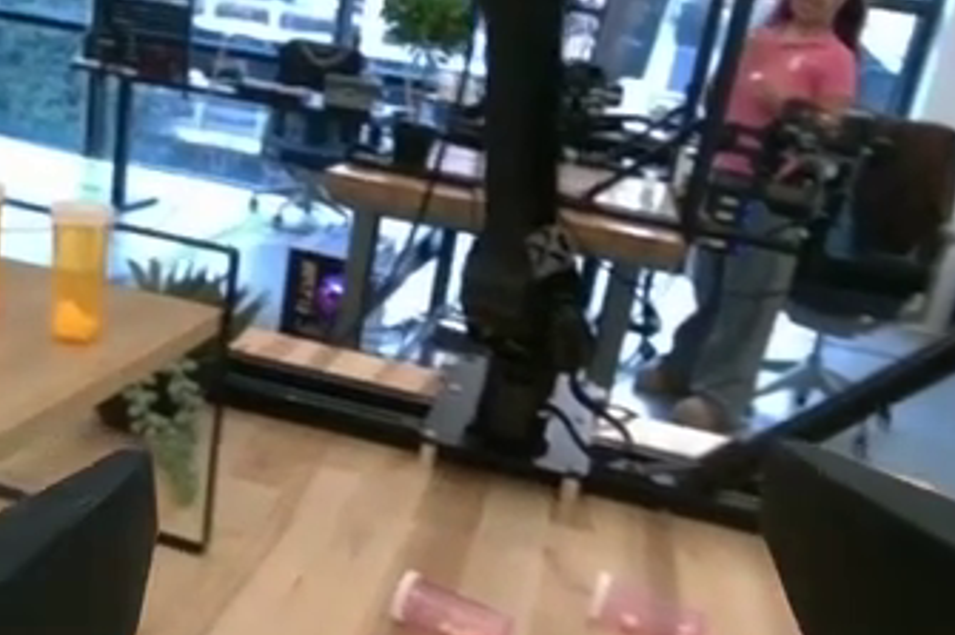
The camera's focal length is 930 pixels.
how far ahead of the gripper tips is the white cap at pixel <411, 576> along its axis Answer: Approx. 32.7 centimetres.
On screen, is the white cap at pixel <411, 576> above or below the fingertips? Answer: Below.
